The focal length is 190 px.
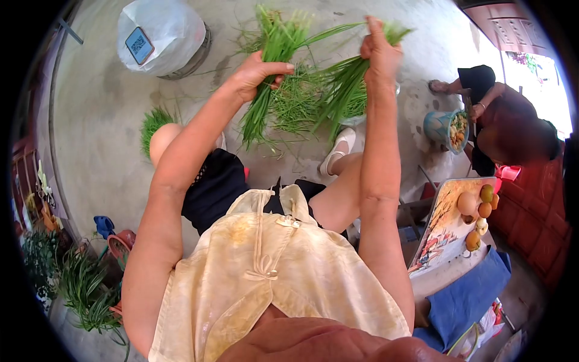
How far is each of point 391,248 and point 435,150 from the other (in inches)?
39.38

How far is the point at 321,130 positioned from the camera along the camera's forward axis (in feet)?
2.701

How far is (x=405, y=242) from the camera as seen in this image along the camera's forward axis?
758 mm

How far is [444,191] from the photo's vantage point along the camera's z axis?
1.298 feet

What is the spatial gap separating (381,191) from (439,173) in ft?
3.614

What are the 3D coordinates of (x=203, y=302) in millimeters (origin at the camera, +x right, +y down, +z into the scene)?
(-89, 125, 138)

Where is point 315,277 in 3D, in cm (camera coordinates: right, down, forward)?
(2.9, 12.7, 21.0)

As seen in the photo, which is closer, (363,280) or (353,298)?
(353,298)

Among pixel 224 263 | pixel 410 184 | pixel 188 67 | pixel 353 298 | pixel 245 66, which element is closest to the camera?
pixel 353 298

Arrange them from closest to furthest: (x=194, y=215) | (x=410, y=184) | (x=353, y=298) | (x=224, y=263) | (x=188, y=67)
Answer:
(x=353, y=298), (x=224, y=263), (x=194, y=215), (x=188, y=67), (x=410, y=184)

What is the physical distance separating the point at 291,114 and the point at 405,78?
2.228ft

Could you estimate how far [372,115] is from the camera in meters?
0.286

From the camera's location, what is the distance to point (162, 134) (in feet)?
0.981

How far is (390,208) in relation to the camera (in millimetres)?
309

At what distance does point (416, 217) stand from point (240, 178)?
1161 millimetres

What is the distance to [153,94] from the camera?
646 mm

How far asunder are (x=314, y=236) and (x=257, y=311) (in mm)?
167

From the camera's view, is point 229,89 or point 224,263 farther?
point 229,89

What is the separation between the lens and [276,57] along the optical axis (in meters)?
0.272

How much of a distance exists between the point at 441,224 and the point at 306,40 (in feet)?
2.045

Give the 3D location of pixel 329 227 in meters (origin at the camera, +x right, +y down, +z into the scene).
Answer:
(0.099, 0.131, 0.471)

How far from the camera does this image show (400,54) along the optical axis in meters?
0.207
